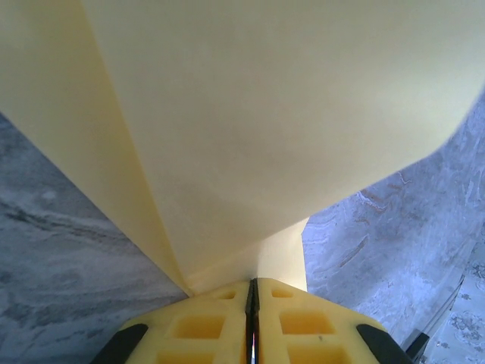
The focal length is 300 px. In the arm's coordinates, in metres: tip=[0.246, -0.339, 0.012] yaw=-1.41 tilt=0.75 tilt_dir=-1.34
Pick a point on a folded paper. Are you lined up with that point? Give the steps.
Folded paper: at (250, 114)
Where the gripper would land if lowered vertically: (245, 290)
Error right in the image ≈ 0.003 m
Error up in the image ≈ 0.054 m
Image right, in the arm's axes = (cos(yaw), sin(yaw)) = (cos(-1.41), sin(-1.41)) = (0.160, -0.987)
Image up, in the arm's axes = (-sin(yaw), cos(yaw)) = (0.987, 0.160)
Move = error right * image right + error up * image up = 0.003 * (0.160, -0.987) + 0.054 * (0.987, 0.160) = (0.054, 0.006) m
Goal = tip + move = (0.246, -0.339) + (0.054, 0.006) = (0.300, -0.333) m
Length of the move = sqrt(0.054^2 + 0.006^2) = 0.054 m
Lined up (within 0.02 m)? 0.054 >= 0.02, so no
